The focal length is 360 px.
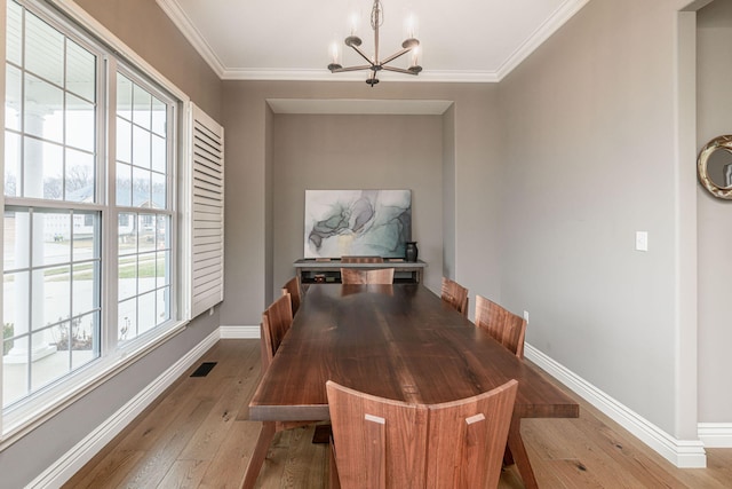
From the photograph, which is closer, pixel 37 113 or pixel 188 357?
pixel 37 113

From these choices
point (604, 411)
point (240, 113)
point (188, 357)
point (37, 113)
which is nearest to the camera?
point (37, 113)

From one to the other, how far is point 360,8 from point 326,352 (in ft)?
8.53

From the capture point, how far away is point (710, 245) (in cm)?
195

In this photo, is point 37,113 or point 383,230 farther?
point 383,230

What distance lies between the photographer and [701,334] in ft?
6.39

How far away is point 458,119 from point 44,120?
351 cm

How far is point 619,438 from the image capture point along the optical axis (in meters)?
2.11

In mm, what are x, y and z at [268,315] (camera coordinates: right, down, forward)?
(-418, 303, 1541)

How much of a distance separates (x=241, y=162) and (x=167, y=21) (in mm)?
1451

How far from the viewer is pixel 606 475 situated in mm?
1785

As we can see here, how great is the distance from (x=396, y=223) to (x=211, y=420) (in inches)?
114

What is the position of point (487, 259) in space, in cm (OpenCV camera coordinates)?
(136, 17, 403)

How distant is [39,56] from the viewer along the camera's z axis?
5.55 ft

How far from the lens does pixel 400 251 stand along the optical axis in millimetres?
4445

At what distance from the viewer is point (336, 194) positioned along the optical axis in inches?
175

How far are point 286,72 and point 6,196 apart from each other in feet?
9.65

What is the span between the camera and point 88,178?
2012 millimetres

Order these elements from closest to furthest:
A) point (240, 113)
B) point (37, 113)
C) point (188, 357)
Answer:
point (37, 113), point (188, 357), point (240, 113)

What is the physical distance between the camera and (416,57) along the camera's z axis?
2.11 meters

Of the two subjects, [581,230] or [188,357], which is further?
[188,357]

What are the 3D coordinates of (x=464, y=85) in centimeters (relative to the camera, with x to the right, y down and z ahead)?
(109, -175, 398)

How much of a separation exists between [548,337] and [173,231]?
3.25 meters
